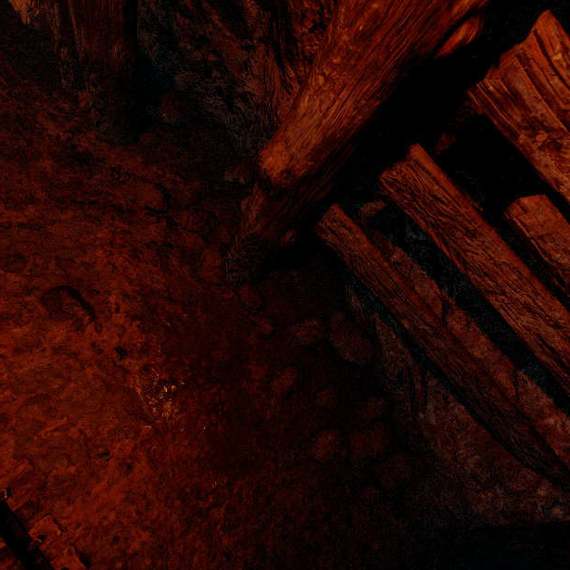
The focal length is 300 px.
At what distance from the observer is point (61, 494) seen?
1.50m

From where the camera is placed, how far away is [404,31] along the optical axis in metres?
0.84

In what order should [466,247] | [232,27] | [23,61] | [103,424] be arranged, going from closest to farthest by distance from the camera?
1. [466,247]
2. [103,424]
3. [232,27]
4. [23,61]

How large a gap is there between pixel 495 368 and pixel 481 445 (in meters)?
0.55

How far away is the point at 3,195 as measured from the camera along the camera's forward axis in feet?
6.73

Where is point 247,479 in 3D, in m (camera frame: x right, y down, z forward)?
(-0.25, 1.27, 1.91)

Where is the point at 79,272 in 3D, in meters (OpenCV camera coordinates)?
(-1.35, -0.08, 1.94)

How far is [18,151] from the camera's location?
6.95 ft

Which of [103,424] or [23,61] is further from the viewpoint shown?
[23,61]

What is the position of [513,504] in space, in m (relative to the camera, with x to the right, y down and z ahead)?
(1.47, 1.42, 1.90)

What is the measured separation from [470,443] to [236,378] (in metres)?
1.69

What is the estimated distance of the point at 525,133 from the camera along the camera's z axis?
102 centimetres

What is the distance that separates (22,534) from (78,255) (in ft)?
5.00

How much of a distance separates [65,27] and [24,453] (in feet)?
8.85

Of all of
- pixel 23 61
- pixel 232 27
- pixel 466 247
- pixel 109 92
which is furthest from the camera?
pixel 23 61

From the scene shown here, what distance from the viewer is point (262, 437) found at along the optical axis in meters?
2.07

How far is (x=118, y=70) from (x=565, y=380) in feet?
10.2

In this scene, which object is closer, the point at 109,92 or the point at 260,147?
the point at 109,92

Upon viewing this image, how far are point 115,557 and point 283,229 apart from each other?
6.32ft

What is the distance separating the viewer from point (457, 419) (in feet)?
7.03

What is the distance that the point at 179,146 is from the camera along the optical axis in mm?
2749

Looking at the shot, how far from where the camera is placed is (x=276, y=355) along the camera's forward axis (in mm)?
2345

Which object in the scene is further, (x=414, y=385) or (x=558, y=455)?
(x=414, y=385)
